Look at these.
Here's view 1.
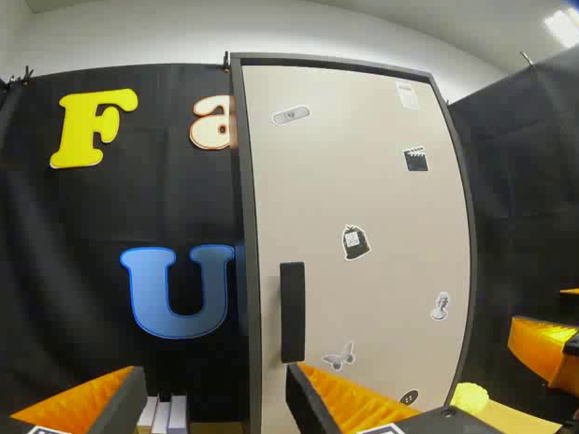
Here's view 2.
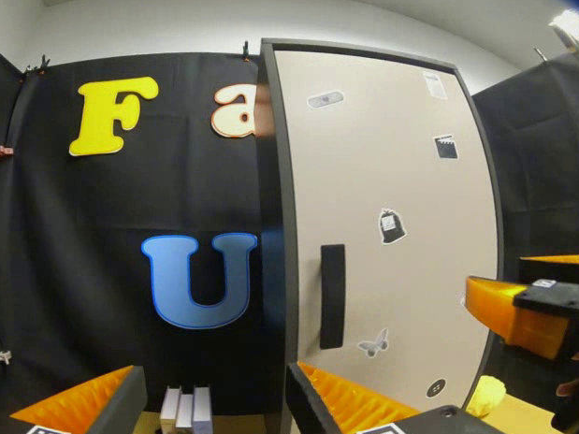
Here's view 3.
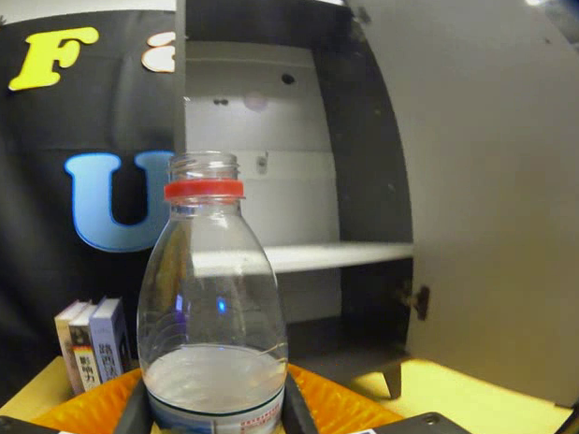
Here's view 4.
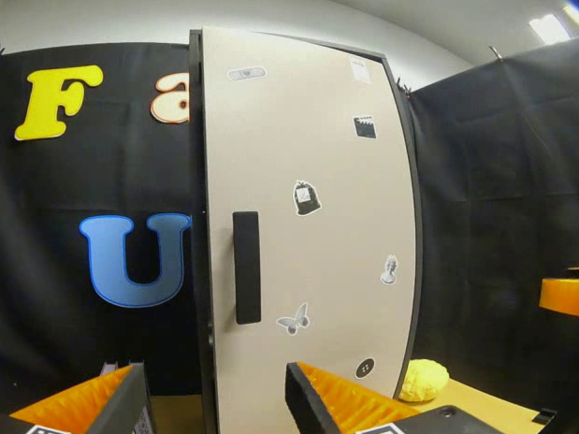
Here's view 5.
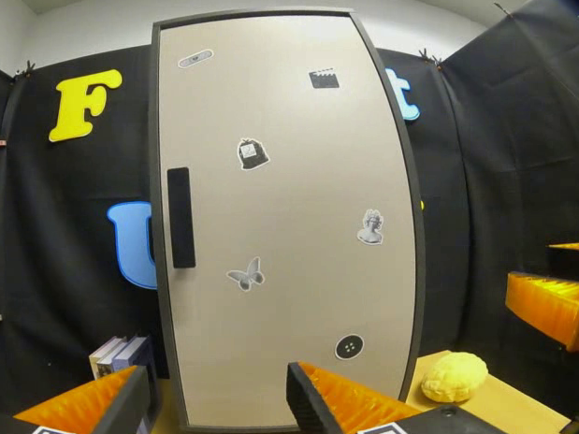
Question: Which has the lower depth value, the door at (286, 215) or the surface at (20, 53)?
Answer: door at (286, 215)

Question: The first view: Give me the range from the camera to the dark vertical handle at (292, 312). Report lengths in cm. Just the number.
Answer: 34.0

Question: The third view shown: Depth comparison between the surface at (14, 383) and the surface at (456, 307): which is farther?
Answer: surface at (14, 383)

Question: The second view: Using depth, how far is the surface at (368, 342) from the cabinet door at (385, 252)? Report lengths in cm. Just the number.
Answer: 14.2

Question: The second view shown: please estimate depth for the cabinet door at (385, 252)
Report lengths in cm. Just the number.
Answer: 38.9

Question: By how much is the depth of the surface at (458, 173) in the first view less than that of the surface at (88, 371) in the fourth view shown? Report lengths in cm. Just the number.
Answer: 18.2

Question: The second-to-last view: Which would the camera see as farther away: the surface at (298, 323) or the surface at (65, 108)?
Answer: surface at (65, 108)

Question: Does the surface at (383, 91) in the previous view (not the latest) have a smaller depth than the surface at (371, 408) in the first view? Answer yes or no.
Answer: No

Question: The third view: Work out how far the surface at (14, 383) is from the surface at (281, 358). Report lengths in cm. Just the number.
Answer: 102.1

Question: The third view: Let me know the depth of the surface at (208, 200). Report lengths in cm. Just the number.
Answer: 10.6

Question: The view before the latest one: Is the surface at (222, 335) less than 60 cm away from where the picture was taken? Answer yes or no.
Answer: Yes

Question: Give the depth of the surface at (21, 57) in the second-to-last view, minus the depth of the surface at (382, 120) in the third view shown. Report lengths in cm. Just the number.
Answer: 8.8

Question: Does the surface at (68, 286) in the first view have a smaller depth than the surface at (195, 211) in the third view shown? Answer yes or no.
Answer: No

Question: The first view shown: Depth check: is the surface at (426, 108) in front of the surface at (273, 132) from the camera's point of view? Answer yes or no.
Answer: No

